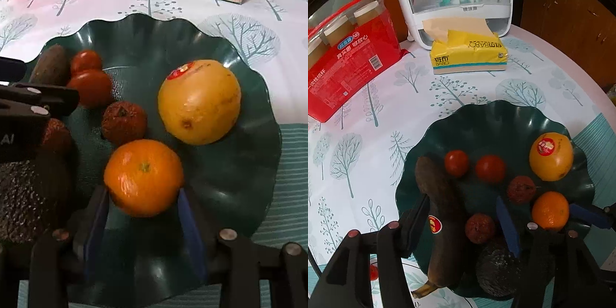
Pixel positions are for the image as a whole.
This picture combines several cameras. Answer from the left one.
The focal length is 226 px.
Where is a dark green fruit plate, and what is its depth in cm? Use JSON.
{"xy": [260, 100], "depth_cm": 13.9}
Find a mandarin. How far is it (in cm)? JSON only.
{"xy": [144, 178], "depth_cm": 10.4}
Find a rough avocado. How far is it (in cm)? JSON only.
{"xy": [18, 204], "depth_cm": 10.6}
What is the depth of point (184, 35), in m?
0.183
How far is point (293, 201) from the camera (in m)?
0.128
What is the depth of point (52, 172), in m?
0.119
